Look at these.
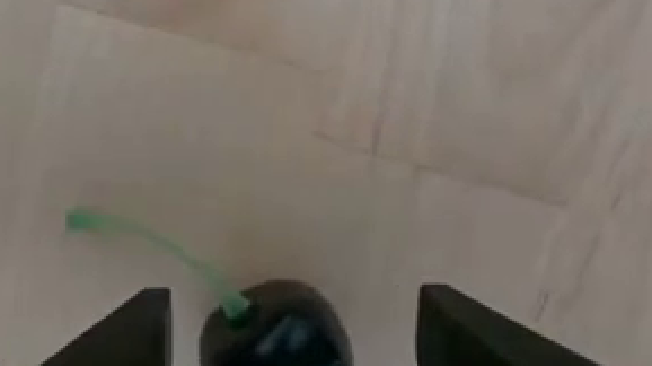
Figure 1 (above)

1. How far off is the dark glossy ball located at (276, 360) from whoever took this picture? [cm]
11.1 cm
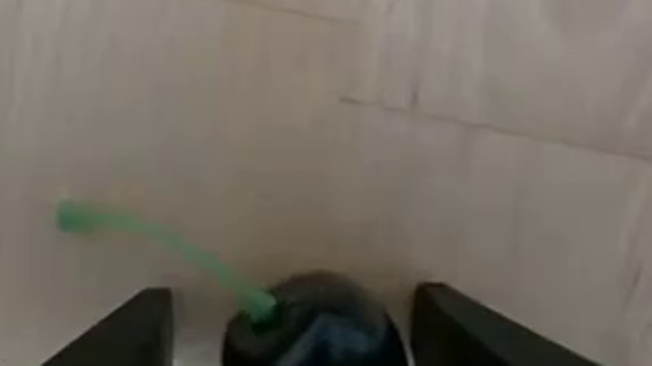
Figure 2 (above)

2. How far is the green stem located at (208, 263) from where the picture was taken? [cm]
10.5 cm
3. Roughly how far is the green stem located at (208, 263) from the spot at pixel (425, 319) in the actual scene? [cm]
3.1 cm
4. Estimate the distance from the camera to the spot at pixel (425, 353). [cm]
10.3 cm
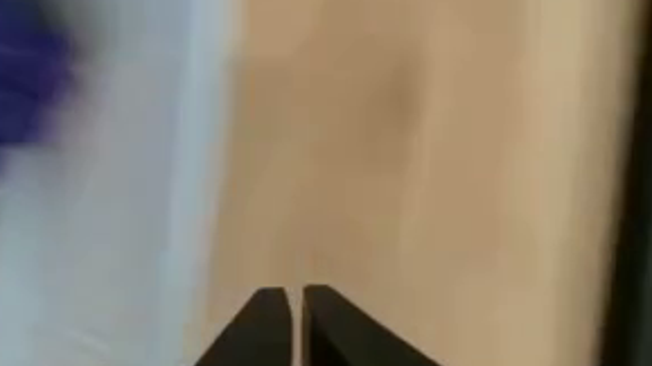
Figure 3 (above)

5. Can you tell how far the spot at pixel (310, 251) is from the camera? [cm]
24.3 cm
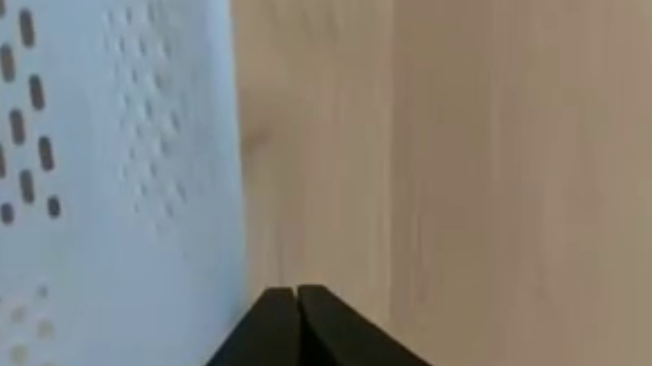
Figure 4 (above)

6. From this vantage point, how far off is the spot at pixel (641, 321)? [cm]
24.6 cm
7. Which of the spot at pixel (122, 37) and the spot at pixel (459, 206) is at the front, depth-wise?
the spot at pixel (122, 37)
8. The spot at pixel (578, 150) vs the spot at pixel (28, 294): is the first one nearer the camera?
no
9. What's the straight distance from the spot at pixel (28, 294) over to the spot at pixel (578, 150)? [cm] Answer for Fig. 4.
15.8 cm
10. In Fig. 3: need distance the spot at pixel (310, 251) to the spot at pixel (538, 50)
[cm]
13.1 cm
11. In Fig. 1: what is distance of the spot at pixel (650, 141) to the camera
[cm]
13.1 cm
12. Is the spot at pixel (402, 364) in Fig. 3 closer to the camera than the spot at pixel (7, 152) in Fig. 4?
yes
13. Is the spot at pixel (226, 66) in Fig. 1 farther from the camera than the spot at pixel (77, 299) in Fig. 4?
no
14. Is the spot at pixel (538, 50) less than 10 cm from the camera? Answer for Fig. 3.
no
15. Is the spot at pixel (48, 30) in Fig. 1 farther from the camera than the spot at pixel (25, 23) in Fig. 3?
no
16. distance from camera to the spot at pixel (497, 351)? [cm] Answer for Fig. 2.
8.4 cm
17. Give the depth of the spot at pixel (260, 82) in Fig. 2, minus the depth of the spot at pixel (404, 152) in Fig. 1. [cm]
-2.3 cm
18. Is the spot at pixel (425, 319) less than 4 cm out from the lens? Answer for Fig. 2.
no
